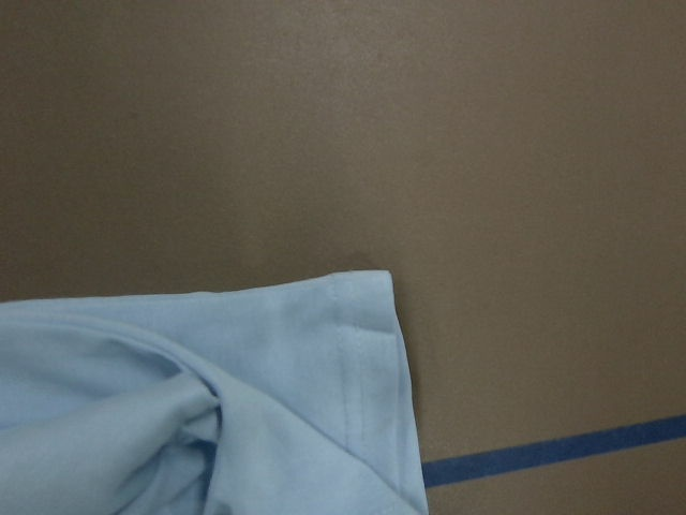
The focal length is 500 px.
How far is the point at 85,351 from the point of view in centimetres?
15.5

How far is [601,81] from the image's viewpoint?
0.208 metres

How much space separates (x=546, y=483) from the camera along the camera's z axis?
19.7 cm

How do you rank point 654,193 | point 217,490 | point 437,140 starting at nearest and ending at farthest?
point 217,490 → point 437,140 → point 654,193

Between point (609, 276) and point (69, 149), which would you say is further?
point (609, 276)

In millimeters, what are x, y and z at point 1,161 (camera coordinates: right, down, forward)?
(-109, -30, 157)

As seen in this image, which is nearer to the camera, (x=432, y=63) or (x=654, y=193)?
(x=432, y=63)

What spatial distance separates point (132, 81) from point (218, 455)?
4.99 inches

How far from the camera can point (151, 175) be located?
0.549 feet

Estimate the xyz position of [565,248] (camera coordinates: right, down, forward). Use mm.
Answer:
(90, -3, 203)

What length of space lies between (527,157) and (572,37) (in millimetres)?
56

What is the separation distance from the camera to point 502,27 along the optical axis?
0.198 metres

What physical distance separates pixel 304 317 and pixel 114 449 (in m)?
0.068

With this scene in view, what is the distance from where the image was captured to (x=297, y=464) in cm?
16.6

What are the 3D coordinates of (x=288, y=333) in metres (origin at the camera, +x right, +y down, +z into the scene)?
(-0.019, 0.026, 0.168)

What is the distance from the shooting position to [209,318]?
0.537 feet

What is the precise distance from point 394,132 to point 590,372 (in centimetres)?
12.6

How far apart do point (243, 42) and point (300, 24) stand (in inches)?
0.86

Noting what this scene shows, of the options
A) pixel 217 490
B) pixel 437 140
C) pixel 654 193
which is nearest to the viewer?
pixel 217 490

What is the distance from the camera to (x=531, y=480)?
195mm

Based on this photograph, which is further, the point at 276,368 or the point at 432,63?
the point at 432,63

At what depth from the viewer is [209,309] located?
0.164 metres

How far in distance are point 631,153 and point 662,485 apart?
14.2 centimetres
